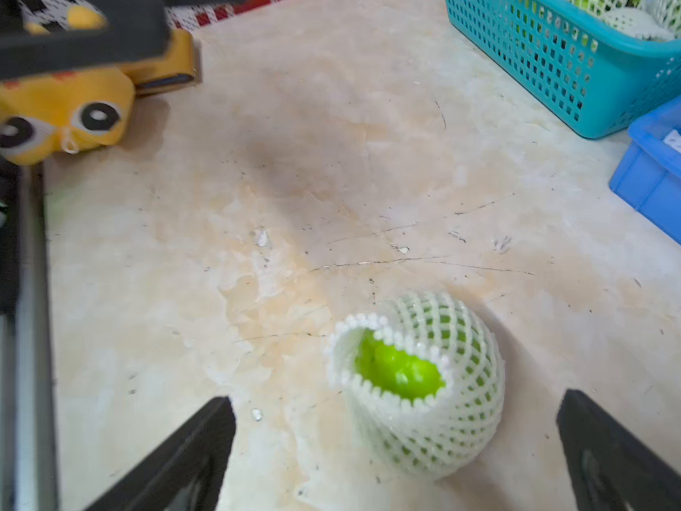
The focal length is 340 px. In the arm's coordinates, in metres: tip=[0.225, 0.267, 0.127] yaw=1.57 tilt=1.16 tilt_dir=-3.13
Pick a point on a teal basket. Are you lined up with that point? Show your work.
Teal basket: pixel (600, 77)
Spot straight below the gripper: (396, 472)
Error right in the picture ≈ 0.169 m
Error up in the picture ≈ 0.239 m
Picture right, in the arm's axes = (cos(yaw), sin(yaw)) = (cos(1.57), sin(1.57)) = (0.001, 1.000)
Picture up, in the arm's axes = (-sin(yaw), cos(yaw)) = (-1.000, 0.001)
Move = error right × picture right + error up × picture up = 0.169 × (0.001, 1.000) + 0.239 × (-1.000, 0.001) = (-0.239, 0.169) m
Target = tip + move = (0.225, 0.267) + (-0.239, 0.169) = (-0.014, 0.436) m
Distance to move = √((-0.239)² + 0.169²) = 0.293 m
Lined up (within 0.02 m)? 0.293 ≥ 0.02, so no
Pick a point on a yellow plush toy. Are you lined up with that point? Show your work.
Yellow plush toy: pixel (64, 111)
Spot straight below the gripper: (396, 472)
Error right in the picture ≈ -0.297 m
Error up in the picture ≈ 0.246 m
Picture right, in the arm's axes = (cos(yaw), sin(yaw)) = (cos(1.57), sin(1.57)) = (0.001, 1.000)
Picture up, in the arm's axes = (-sin(yaw), cos(yaw)) = (-1.000, 0.001)
Move = error right × picture right + error up × picture up = -0.297 × (0.001, 1.000) + 0.246 × (-1.000, 0.001) = (-0.246, -0.297) m
Target = tip + move = (0.225, 0.267) + (-0.246, -0.297) = (-0.021, -0.030) m
Distance to move = √((-0.246)² + (-0.297)²) = 0.386 m
Lined up (within 0.02 m)? 0.386 ≥ 0.02, so no
